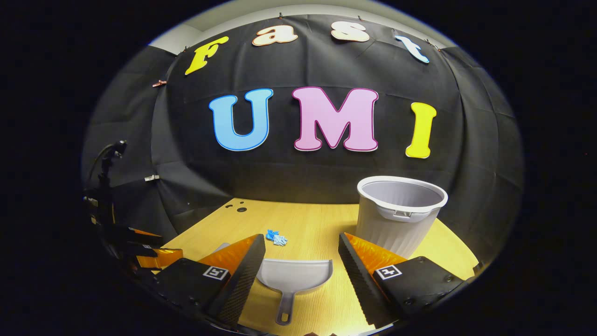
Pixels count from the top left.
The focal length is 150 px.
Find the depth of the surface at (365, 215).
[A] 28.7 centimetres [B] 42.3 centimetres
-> [A]
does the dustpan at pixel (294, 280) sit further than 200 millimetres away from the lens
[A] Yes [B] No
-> [A]
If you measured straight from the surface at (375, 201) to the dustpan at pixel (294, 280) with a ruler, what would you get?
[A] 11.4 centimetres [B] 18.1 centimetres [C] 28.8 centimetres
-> [C]
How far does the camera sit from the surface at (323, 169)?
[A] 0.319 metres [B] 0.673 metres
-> [B]
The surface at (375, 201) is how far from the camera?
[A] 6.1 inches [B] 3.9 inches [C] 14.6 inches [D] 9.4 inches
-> [D]
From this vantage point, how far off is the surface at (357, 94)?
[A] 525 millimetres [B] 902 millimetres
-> [A]
